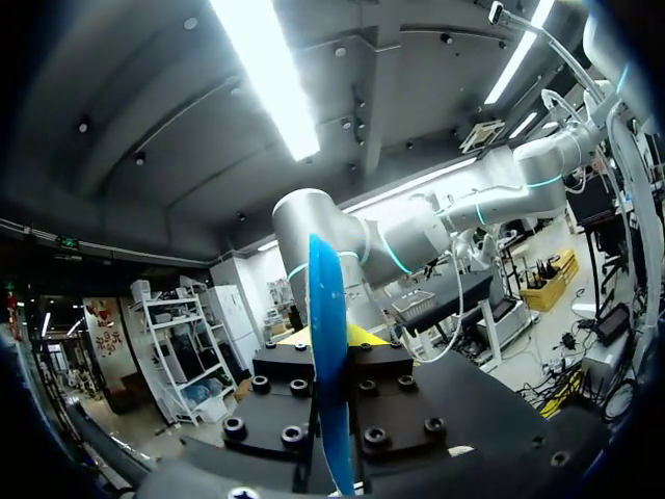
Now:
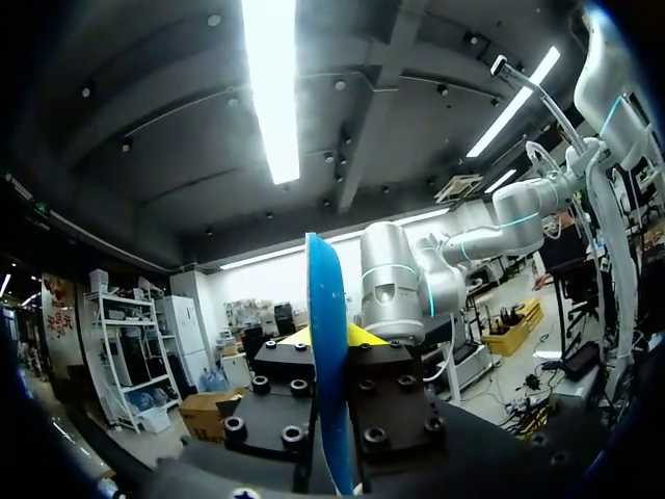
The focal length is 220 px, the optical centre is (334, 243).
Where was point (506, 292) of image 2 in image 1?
[542, 241]
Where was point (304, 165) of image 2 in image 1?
[322, 135]
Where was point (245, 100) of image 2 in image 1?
[246, 87]
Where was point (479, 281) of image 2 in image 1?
[513, 232]
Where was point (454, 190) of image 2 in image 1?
[478, 139]
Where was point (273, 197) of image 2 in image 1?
[298, 171]
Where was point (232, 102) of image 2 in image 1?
[234, 91]
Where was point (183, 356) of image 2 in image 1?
[233, 342]
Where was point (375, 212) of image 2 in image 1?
[404, 169]
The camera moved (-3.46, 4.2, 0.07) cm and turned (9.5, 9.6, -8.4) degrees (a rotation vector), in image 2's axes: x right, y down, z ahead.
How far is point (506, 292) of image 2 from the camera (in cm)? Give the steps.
Same point in image 1: (542, 241)
Lens distortion: too large to triangulate
Depth by eye ≈ 347.4 cm
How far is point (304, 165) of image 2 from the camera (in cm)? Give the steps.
Same point in image 1: (322, 135)
Lens distortion: too large to triangulate
Depth by eye ≈ 339.0 cm
